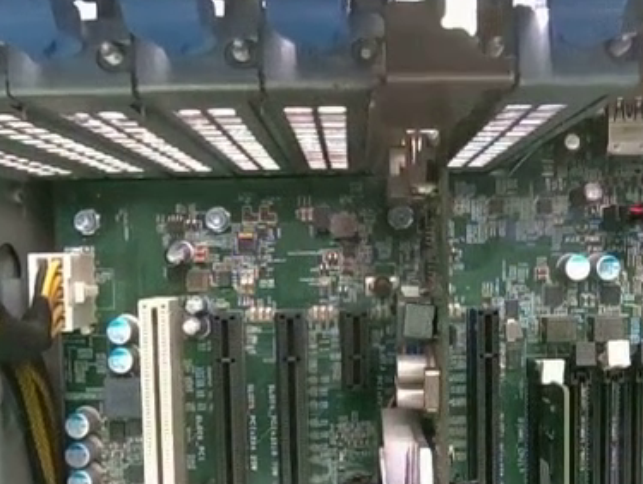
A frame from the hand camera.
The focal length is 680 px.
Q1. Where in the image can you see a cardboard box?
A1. Not in the image

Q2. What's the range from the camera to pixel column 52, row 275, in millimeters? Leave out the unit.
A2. 191

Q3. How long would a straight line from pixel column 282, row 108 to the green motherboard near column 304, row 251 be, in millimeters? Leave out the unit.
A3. 94

